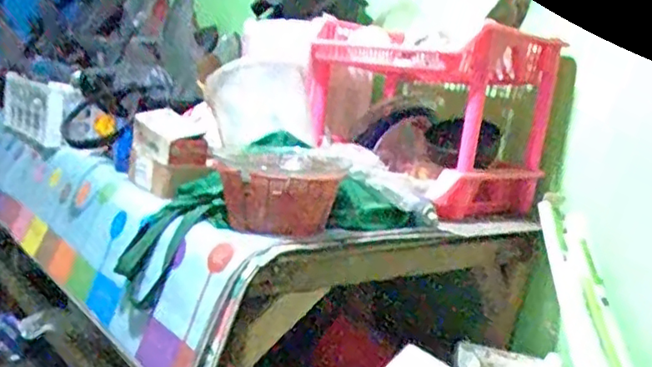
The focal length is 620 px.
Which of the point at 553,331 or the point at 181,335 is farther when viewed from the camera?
the point at 553,331

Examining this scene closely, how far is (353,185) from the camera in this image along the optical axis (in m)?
0.99

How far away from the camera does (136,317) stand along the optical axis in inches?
36.20

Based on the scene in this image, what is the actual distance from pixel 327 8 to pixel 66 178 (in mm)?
679

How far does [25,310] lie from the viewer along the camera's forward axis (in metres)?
1.35

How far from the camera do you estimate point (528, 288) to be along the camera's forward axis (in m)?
1.28

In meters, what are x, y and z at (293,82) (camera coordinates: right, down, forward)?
(-0.066, -0.203, 1.240)

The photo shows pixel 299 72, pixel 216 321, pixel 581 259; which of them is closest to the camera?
pixel 216 321

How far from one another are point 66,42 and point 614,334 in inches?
61.54

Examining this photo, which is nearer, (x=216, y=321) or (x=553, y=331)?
(x=216, y=321)

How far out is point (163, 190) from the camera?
1.04 metres

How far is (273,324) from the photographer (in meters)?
0.87

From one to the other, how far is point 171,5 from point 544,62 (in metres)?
1.28

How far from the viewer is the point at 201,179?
105.9cm

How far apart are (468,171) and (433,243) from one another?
156 mm

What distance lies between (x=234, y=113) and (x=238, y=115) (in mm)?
13

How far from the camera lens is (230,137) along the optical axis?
1178 mm

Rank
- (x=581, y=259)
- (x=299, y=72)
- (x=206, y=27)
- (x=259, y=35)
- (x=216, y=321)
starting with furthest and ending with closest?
(x=206, y=27)
(x=259, y=35)
(x=299, y=72)
(x=581, y=259)
(x=216, y=321)

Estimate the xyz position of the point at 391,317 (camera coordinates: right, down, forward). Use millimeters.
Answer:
(109, 223, 1029)

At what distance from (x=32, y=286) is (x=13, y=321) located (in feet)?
0.29

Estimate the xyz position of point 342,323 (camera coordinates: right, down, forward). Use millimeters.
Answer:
(25, 218, 965)

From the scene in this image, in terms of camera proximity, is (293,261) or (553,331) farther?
(553,331)

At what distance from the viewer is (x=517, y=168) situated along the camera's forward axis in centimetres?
122.8
